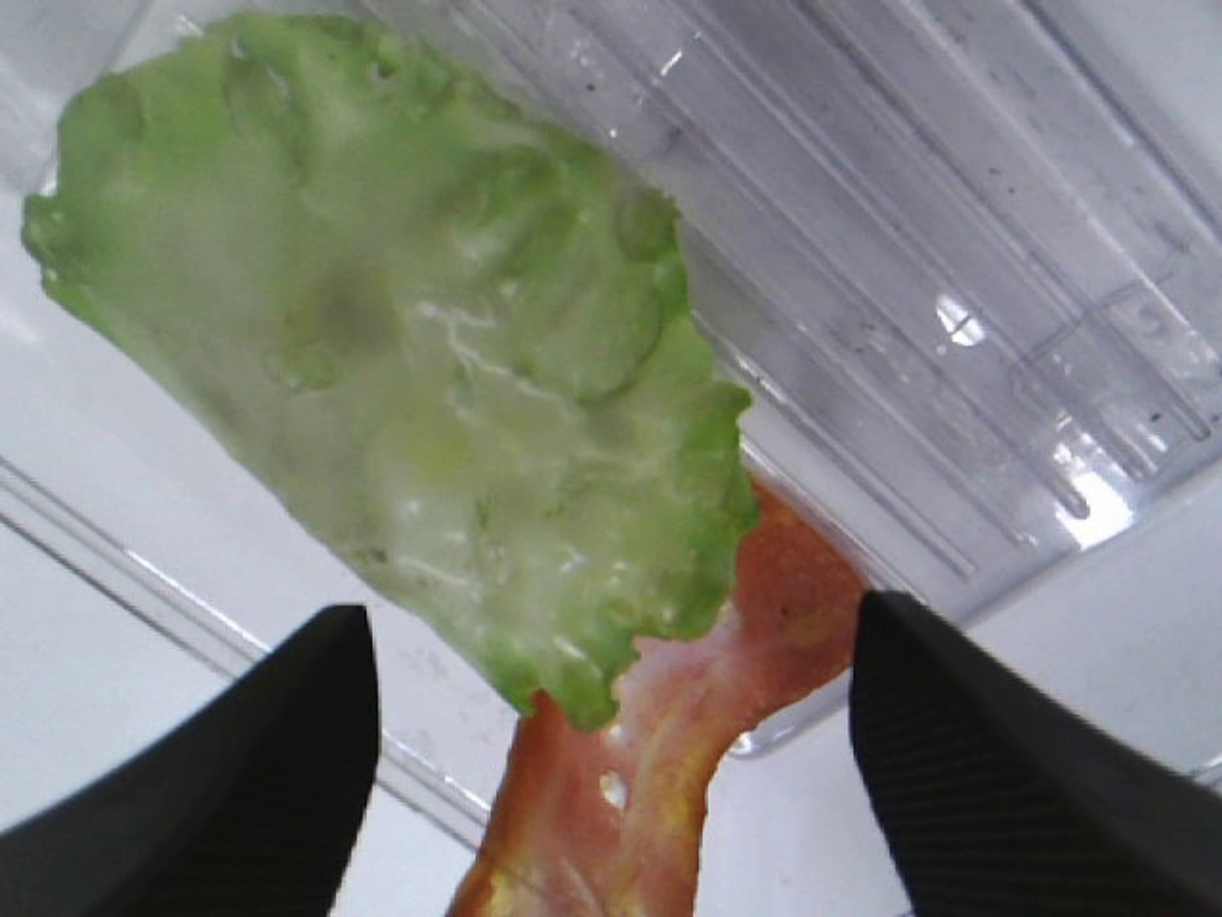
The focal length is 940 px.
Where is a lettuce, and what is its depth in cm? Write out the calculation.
Pixel: (403, 365)
Edge pixels: (140, 63), (734, 578)
Span in pixels = sqrt((734 - 140)^2 + (578 - 63)^2) = 786 px
Real span ≈ 10.6 cm
Distance from the camera = focal length * real span / span in pixels = 940 * 10.6 / 786 = 12.7 cm
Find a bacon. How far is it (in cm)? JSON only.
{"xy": [650, 767], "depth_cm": 17.7}
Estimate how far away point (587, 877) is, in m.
0.15
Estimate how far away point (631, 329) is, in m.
0.14
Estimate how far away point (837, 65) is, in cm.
13.6
